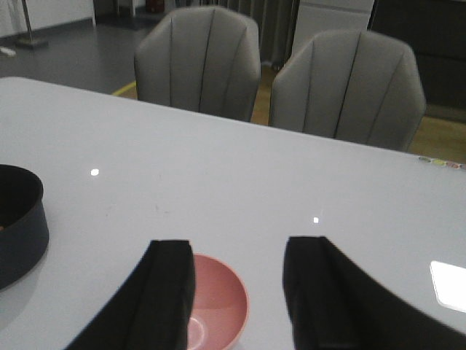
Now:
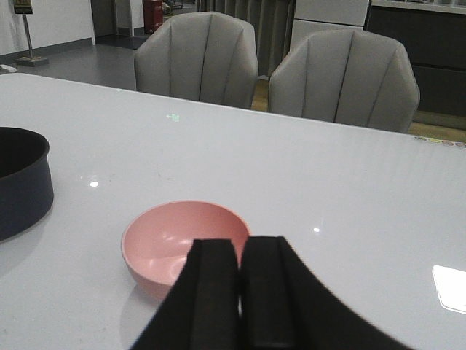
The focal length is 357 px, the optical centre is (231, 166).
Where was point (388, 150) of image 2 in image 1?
[391, 175]
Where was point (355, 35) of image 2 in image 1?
[362, 36]
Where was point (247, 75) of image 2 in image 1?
[249, 77]
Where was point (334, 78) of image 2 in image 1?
[338, 82]
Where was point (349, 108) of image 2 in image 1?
[352, 113]
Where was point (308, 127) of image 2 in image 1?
[310, 145]
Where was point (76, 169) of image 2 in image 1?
[72, 200]
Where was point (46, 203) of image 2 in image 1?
[40, 248]
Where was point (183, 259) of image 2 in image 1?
hidden
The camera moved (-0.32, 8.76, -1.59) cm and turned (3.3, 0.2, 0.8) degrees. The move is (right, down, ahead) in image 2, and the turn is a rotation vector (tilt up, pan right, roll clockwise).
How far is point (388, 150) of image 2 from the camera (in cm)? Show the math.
In image 1: (391, 175)
Lens distortion: small
Without the rotation = (391, 175) rotated by (-3.3, -0.2, -0.8) degrees = (390, 193)
Shift in y = 193 - 150 = 43 px
Pixels from centre = 193 - 166 = 27 px
Depth = (focal length * move down - pixels from centre * move ahead) / shift = (357 * 8.76 - 27 * (-1.59)) / 43 = (3127.32 - (-42.93)) / 43 = 3170.25 / 43 = 73.7 cm
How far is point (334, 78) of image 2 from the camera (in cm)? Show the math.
In image 1: (338, 82)
Lens distortion: small
Without the rotation = (338, 82) rotated by (-3.3, -0.2, -0.8) degrees = (334, 102)
Shift in y = 102 - 78 = 24 px
Pixels from centre = 102 - 166 = -64 px
Depth = (focal length * move down - pixels from centre * move ahead) / shift = (357 * 8.76 - (-64) * (-1.59)) / 24 = (3127.32 - 101.76) / 24 = 3025.56 / 24 = 126.1 cm
